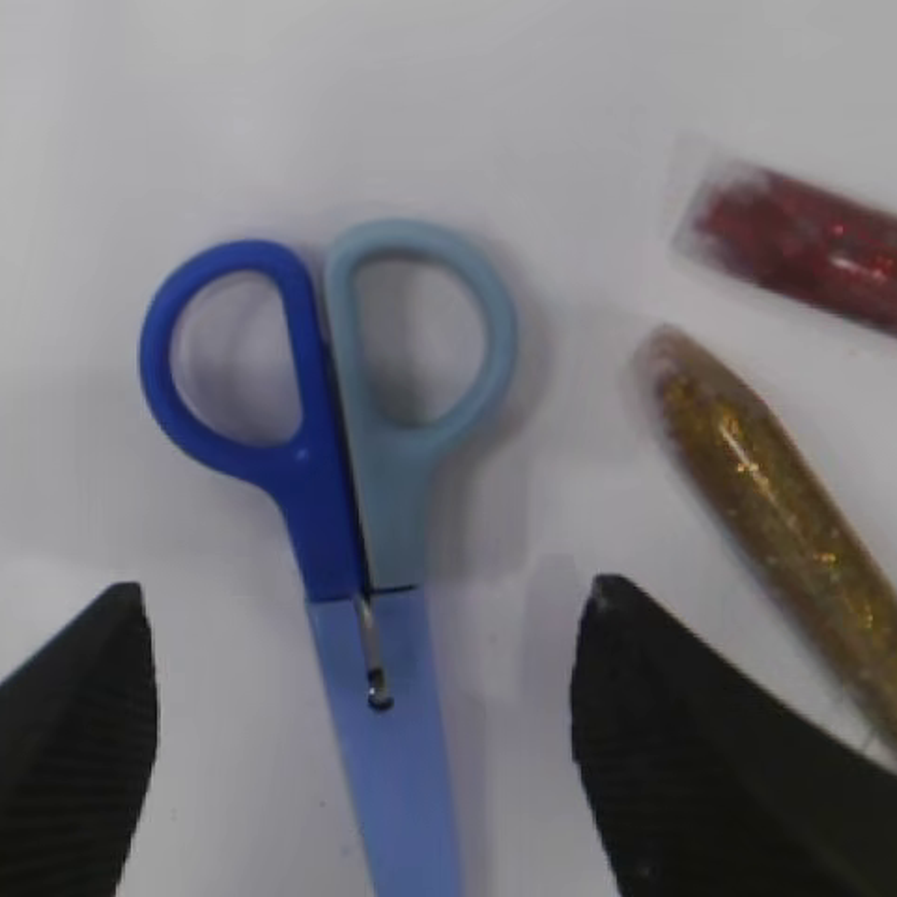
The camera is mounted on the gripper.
to point at the blue scissors at pixel (337, 486) how must the gripper move in left right and up down Answer: 0.3 cm left, 0.8 cm up
Please give the horizontal and the vertical move that line up the jaws with the gold glitter glue at pixel (795, 542). Answer: 6.1 cm right, 0.4 cm up
camera to the blue scissors at pixel (337, 486) distance pls Answer: 13.5 cm
Estimate the camera's range to the gold glitter glue at pixel (795, 542). Answer: 12.8 cm
